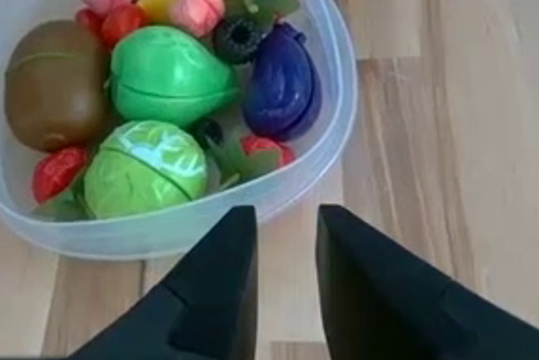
**Question:** If you ran np.flipud on the photo, which side would the toy produce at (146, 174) appear on, right or left? Return JSON.
**Answer:** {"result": "left"}

**Question:** Suppose the smooth purple eggplant stays put and the toy produce is blown away from it. Would the toy produce drift to the right in the photo? Return JSON.
**Answer:** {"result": "no"}

